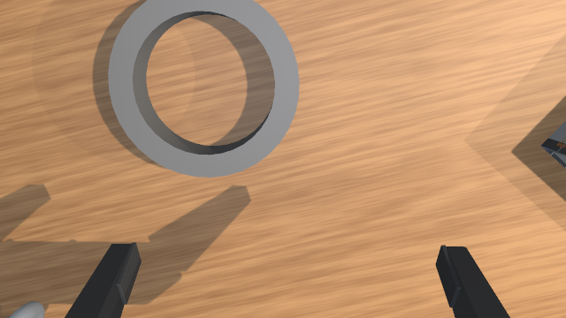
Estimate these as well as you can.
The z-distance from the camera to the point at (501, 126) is 10.5in.
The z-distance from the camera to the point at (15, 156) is 10.8in.
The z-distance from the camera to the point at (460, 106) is 10.4in.
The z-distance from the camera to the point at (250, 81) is 10.3in.
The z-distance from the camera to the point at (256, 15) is 9.1in.
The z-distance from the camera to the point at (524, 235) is 11.2in.
